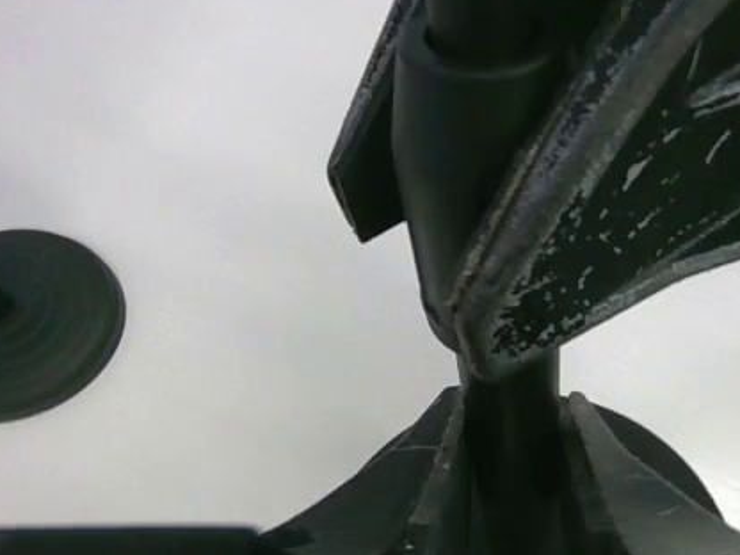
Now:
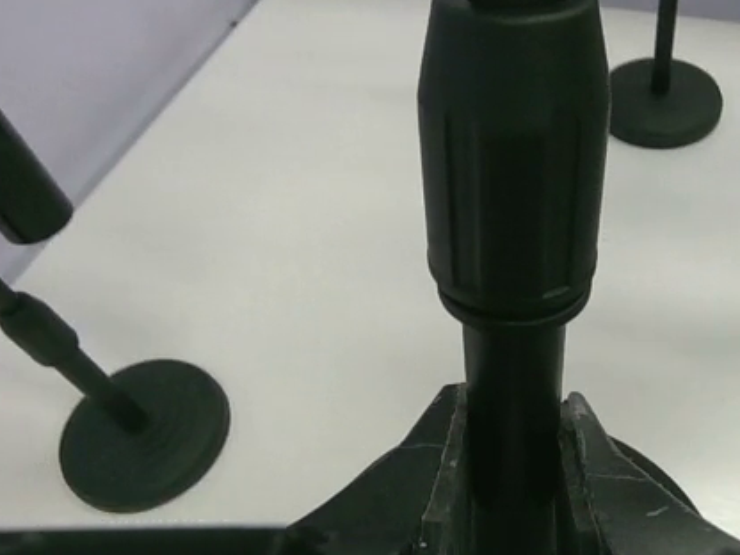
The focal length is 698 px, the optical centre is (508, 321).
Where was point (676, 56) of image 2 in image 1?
out of view
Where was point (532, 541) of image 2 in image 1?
moved
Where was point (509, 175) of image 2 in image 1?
moved
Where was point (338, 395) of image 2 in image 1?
[266, 316]
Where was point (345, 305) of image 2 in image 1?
[290, 203]
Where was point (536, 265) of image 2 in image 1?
moved
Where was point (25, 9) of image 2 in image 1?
out of view
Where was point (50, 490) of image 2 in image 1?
out of view
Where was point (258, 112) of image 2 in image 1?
out of view
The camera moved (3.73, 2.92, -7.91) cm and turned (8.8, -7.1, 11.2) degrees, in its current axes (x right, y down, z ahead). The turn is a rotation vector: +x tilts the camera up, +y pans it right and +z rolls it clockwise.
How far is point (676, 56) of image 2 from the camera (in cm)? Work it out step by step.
Same point in image 1: out of view, so can't triangulate
Depth: about 68.6 cm
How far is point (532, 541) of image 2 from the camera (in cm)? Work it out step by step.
Same point in image 1: it moved, so can't triangulate
Depth: about 12.7 cm
